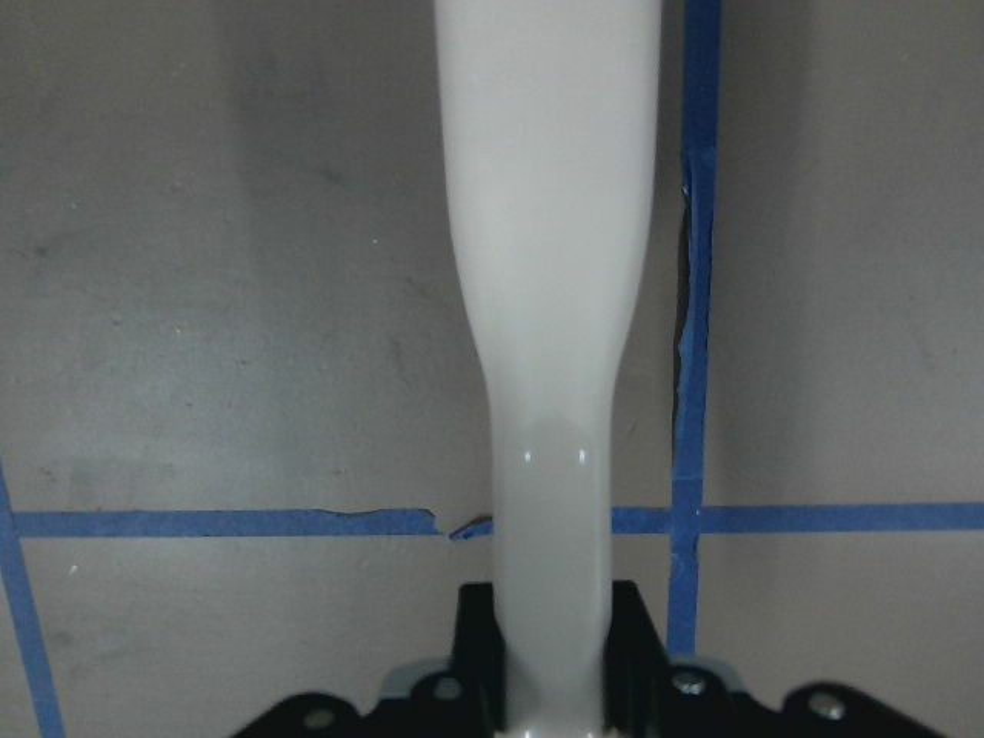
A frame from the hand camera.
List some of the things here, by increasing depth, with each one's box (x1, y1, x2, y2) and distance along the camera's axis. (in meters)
blue tape: [667, 0, 721, 653]; 0.199 m
blue tape: [701, 503, 984, 534]; 0.232 m
blue tape: [449, 507, 670, 541]; 0.237 m
blue tape: [14, 509, 443, 538]; 0.242 m
blue tape: [0, 467, 65, 738]; 0.254 m

